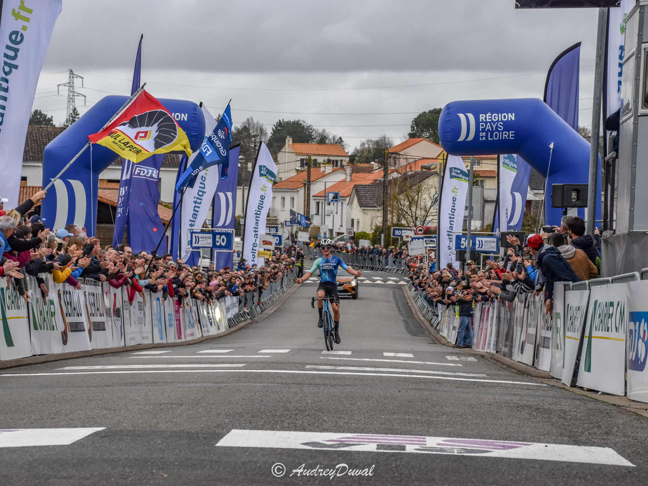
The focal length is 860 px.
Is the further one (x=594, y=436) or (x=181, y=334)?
(x=181, y=334)

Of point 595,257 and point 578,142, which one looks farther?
point 578,142

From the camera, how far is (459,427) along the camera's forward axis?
6.23 metres

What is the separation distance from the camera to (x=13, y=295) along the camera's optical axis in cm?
1241

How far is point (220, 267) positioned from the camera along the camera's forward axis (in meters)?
34.3

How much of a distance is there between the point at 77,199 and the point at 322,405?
12240mm

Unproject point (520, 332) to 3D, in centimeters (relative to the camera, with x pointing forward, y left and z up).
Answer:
(1595, -364, -165)

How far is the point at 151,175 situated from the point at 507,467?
18.1 m

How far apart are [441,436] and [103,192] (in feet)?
172

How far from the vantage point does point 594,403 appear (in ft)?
27.2

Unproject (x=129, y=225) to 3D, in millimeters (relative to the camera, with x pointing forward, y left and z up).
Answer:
(21891, 4954, 436)

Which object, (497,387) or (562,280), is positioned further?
(562,280)

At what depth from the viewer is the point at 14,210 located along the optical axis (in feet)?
37.7

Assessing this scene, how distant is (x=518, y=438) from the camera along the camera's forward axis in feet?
19.0

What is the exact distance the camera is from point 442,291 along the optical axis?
27.1 meters

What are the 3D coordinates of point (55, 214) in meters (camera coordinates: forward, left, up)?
(17.70, 5.53, 0.58)

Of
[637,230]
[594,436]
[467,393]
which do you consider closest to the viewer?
[594,436]

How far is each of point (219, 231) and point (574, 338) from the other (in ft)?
69.1

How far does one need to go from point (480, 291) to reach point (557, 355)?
29.9ft

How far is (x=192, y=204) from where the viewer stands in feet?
91.3

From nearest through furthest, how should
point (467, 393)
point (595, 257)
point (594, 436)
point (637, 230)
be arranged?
point (594, 436) → point (467, 393) → point (637, 230) → point (595, 257)

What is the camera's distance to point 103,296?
55.3 ft

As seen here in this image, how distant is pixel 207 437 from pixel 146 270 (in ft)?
48.9
